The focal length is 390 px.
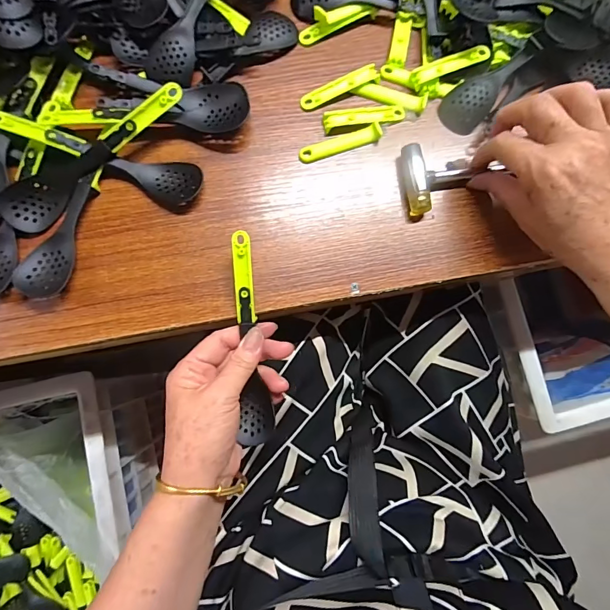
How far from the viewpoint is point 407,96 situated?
362 mm

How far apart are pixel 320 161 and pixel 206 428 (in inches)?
9.73

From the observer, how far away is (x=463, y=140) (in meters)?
0.36

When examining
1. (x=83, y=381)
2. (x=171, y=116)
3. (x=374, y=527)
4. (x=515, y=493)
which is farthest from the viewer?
(x=83, y=381)

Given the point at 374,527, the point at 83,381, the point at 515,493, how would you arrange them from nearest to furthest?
the point at 374,527
the point at 515,493
the point at 83,381

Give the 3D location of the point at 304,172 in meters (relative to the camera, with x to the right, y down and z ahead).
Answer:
(-0.001, -0.120, 0.352)

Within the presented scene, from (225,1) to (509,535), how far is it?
578mm

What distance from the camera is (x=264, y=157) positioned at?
351mm

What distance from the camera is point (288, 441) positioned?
15.06 inches

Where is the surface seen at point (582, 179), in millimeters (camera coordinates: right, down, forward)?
(194, -88, 270)

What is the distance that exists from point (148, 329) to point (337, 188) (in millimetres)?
206

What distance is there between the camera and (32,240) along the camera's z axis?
1.083ft

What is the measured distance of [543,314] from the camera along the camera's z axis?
0.90 m

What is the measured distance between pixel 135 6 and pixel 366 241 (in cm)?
29.6

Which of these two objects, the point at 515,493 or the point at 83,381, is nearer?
the point at 515,493

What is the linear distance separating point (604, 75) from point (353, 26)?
0.24m

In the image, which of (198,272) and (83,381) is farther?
(83,381)

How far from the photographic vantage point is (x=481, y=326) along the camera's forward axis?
0.43m

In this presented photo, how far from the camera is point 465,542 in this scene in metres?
0.33

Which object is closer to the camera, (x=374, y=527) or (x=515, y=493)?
(x=374, y=527)

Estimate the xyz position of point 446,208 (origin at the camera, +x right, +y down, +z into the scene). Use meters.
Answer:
(0.130, -0.089, 0.355)

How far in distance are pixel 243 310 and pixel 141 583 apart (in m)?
0.20

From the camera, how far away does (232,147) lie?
0.35m
